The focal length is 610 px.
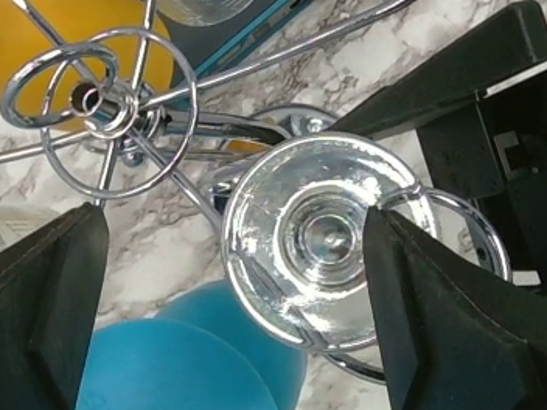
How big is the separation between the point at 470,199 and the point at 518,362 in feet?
0.654

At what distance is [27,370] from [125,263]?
442 millimetres

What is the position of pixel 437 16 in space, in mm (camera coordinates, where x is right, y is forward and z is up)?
(135, 490, 155)

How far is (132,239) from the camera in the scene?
21.06 inches

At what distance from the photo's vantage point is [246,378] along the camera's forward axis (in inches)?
6.68

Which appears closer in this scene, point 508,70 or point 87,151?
point 508,70

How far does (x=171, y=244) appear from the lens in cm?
52.7

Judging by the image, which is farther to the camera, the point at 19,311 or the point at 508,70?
the point at 508,70

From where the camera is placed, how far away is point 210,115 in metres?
0.236

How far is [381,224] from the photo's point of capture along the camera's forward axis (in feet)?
0.453

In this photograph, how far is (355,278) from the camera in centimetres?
18.6

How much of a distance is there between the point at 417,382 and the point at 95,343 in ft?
0.309

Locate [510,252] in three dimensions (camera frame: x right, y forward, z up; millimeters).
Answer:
(97, 253, -19)

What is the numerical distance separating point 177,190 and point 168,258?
59 mm

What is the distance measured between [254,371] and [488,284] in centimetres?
8.9

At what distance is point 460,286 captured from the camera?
9.5 centimetres

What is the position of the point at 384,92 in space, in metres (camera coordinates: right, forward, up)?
(0.043, 0.232, 0.043)

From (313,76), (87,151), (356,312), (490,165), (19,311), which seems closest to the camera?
(19,311)

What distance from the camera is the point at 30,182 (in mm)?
559

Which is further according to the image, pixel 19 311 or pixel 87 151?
pixel 87 151

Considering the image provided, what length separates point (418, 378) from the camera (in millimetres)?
109

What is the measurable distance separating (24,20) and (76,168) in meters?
0.302

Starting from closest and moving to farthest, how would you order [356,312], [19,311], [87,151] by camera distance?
[19,311]
[356,312]
[87,151]
